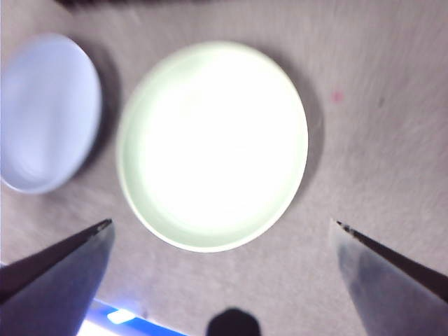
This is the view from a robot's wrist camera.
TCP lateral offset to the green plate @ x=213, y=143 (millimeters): 16 left
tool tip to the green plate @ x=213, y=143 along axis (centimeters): 19.7
